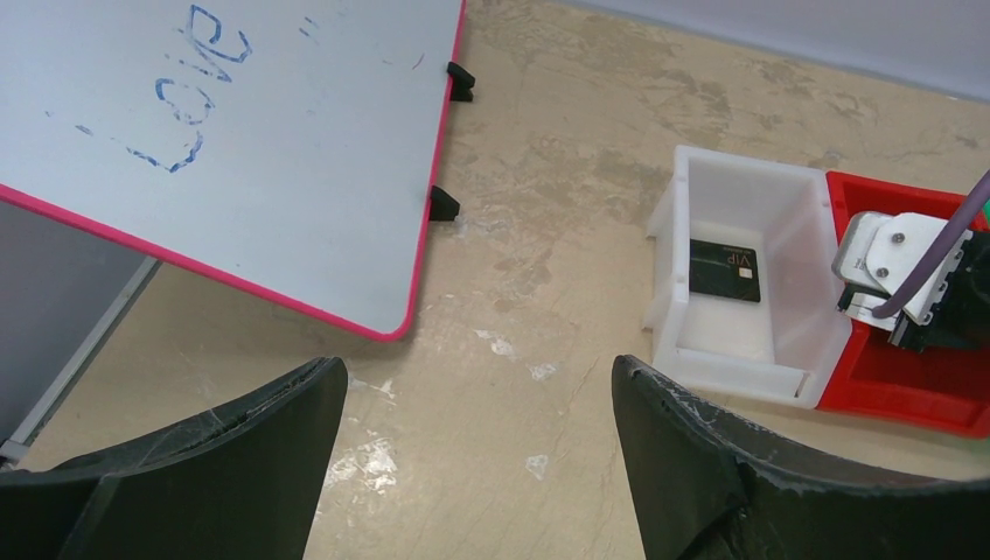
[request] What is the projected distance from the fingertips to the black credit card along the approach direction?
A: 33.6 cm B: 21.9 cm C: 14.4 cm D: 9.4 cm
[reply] B
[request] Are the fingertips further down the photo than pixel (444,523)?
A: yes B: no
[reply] B
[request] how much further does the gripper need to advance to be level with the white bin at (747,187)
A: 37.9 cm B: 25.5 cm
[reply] B
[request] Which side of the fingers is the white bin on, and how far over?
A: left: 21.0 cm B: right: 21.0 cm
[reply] B
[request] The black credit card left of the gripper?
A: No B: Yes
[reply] A
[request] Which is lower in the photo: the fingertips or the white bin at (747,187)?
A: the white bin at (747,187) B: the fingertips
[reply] B
